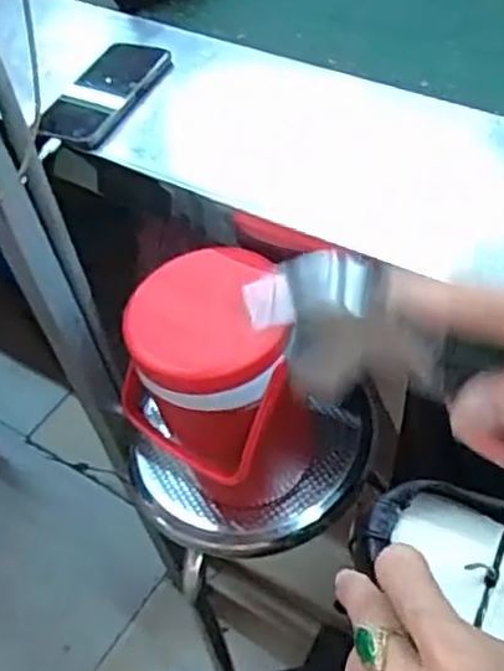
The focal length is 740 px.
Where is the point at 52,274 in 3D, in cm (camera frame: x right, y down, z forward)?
(-17.8, -5.7, 68.9)

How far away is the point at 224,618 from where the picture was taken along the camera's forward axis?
48.69 inches

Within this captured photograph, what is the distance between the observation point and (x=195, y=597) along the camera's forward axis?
857 mm

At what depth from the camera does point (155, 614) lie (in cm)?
127.0

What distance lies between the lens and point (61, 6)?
96.8 cm

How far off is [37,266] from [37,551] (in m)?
0.818

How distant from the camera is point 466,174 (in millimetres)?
712

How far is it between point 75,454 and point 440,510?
3.947ft

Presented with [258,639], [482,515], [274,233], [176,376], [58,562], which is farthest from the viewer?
[58,562]

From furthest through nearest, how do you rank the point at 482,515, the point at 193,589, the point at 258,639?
the point at 258,639 > the point at 193,589 > the point at 482,515

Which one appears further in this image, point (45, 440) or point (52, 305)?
point (45, 440)

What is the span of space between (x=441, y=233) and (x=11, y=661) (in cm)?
96.7

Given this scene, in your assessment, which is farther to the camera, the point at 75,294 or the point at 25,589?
the point at 25,589

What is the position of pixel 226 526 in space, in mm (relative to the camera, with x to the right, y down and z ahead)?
(-24, 195, 789)

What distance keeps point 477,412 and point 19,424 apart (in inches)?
54.32

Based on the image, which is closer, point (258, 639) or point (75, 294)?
point (75, 294)

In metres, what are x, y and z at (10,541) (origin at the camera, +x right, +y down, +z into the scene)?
(-0.410, 0.350, 1.362)

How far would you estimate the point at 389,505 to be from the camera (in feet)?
1.098

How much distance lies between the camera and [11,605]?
130.0 cm

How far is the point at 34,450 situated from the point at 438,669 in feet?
4.308

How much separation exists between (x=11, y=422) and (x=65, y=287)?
0.900m

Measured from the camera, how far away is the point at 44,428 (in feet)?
4.963

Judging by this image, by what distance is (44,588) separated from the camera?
1310mm
